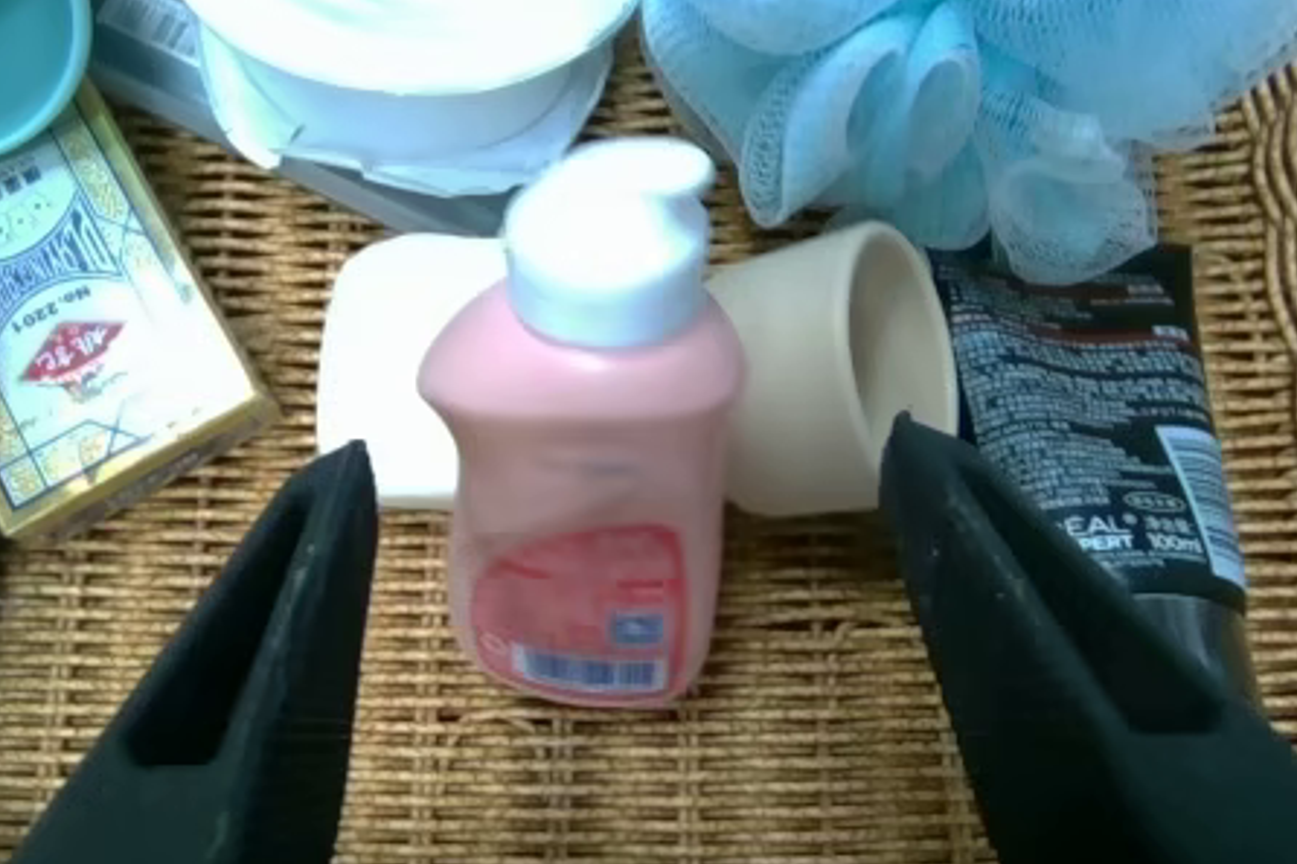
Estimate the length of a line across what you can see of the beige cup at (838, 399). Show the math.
True size ≈ 5.1 cm
Opposite edges: (825, 237), (848, 509)
Apparent size = sqrt((848 - 825)^2 + (509 - 237)^2) = 273 px
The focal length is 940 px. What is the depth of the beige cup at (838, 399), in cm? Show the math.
Distance = focal length * true size / apparent size = 940 * 5.1 / 273 = 17.6 cm
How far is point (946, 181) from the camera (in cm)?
18.4
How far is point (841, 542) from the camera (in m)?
0.222
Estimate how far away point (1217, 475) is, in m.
0.192
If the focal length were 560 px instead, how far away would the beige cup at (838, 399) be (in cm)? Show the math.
Distance = focal length * true size / apparent size = 560 * 5.1 / 273 = 10.5 cm
